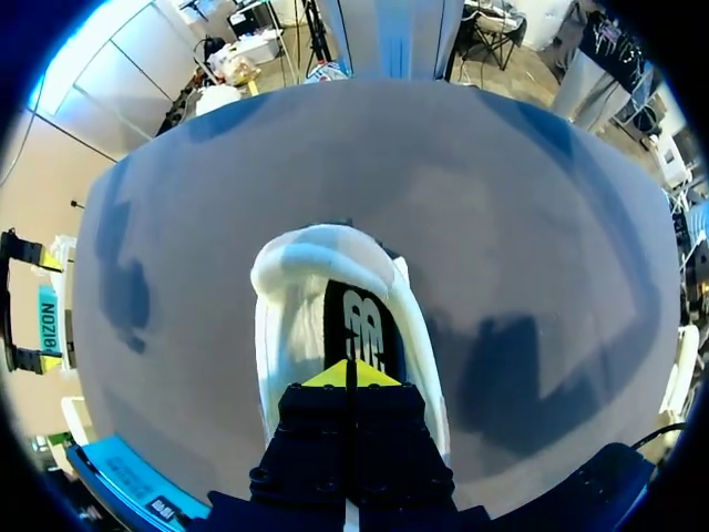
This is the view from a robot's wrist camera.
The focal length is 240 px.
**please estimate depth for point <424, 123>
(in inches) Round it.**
8 inches

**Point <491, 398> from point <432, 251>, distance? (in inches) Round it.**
6 inches

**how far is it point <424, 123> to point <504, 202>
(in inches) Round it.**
4 inches

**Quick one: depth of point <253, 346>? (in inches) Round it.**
8 inches

